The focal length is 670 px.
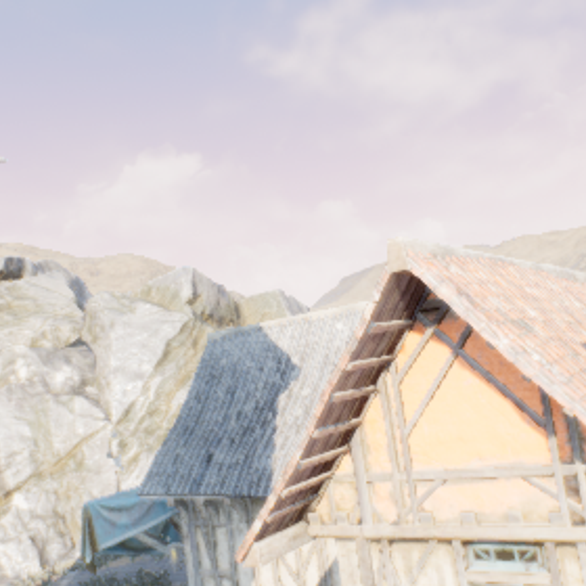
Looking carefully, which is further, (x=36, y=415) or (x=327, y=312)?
(x=36, y=415)

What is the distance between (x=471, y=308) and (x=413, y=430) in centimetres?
191

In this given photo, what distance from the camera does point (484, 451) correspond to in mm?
6816

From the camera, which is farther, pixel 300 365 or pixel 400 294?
pixel 300 365

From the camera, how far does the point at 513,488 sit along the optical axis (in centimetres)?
663

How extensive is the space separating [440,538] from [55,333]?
1413 inches

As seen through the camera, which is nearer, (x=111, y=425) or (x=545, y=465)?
(x=545, y=465)

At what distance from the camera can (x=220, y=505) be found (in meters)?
12.3

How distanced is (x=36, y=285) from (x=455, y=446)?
134 feet

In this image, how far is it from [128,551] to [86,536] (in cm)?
158

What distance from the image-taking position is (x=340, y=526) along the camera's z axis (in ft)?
25.5

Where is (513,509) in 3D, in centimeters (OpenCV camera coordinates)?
(223, 218, 662)

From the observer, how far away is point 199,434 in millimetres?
13172

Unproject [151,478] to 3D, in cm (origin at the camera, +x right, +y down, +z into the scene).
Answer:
(-268, 356, 1297)

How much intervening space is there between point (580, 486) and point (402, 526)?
200 centimetres

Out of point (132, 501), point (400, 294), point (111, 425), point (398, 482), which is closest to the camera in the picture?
point (400, 294)

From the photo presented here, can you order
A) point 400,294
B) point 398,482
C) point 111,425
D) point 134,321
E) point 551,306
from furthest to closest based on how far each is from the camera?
point 134,321 → point 111,425 → point 551,306 → point 398,482 → point 400,294

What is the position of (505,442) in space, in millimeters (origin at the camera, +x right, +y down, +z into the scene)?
(2165, 1520, 6687)

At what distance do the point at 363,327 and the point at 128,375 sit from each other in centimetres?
3058

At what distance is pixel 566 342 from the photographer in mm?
7108

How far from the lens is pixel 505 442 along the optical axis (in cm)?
669

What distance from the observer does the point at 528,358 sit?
5741 millimetres

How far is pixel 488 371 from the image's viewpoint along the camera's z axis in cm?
680
